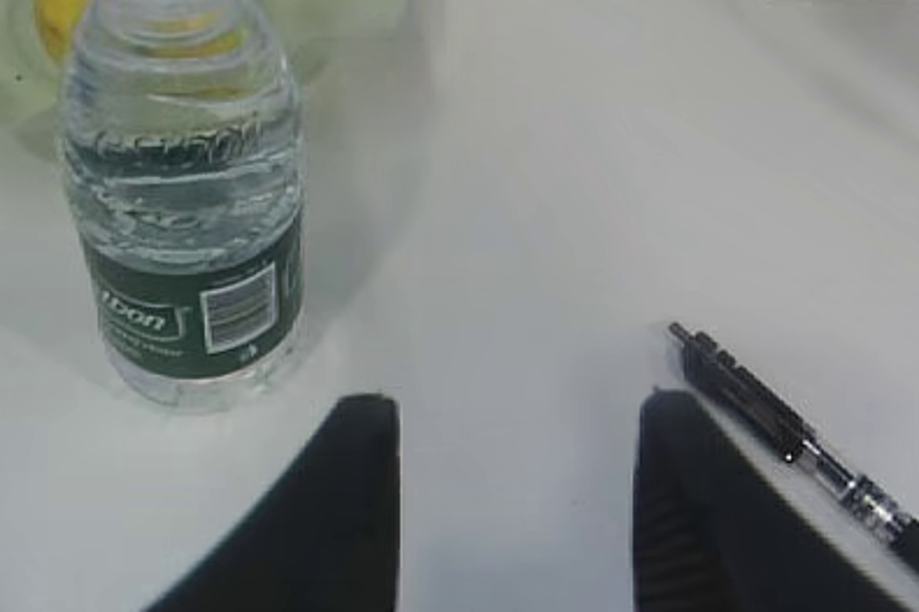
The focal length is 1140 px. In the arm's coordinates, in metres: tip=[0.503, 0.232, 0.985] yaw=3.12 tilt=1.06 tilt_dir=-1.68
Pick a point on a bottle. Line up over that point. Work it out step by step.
Bottle: pixel (182, 145)
Spot straight below the gripper: below the picture
Gap right in the picture ≈ -0.061 m
Gap up in the picture ≈ 0.118 m
Picture right, in the arm's axes = (cos(yaw), sin(yaw)) = (cos(3.12), sin(3.12)) = (-1.000, 0.022)
Picture up, in the arm's axes = (-sin(yaw), cos(yaw)) = (-0.022, -1.000)
Move = gap right × picture right + gap up × picture up = -0.061 × (-1.000, 0.022) + 0.118 × (-0.022, -1.000) = (0.058, -0.119) m
Target = tip + move = (0.503, 0.232) + (0.058, -0.119) = (0.561, 0.113) m
Distance to move = √(0.058² + (-0.119)²) = 0.132 m
Lined up before moving (within 0.02 m)? 0.132 ≥ 0.02, so no
